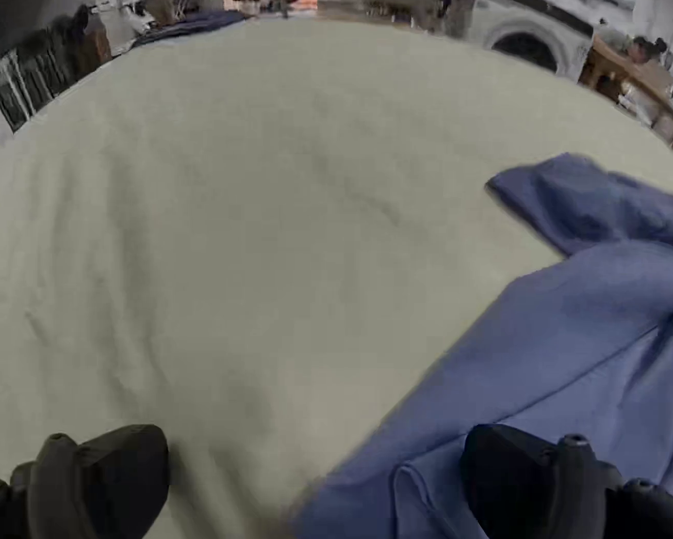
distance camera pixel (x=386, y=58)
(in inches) 14.7 in
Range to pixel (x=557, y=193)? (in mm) 180 mm
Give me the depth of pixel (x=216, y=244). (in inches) 5.9 in
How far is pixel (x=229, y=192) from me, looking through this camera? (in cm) 17.1 cm
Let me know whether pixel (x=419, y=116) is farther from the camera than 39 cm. No
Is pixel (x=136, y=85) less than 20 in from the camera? Yes
